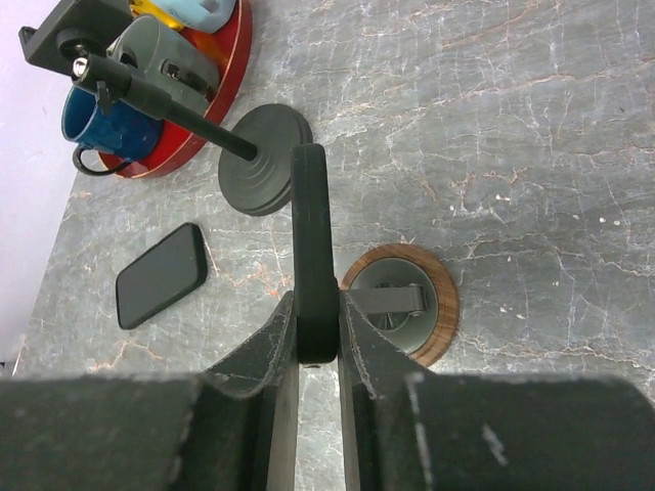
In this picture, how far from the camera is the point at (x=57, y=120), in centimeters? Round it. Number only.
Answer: 67
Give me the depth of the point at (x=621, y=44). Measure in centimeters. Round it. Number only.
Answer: 24
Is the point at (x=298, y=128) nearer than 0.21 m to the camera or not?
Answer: no
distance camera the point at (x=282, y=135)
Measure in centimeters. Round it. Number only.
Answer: 37
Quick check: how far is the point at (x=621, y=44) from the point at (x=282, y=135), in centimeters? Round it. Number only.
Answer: 25
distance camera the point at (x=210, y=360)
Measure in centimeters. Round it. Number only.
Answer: 39
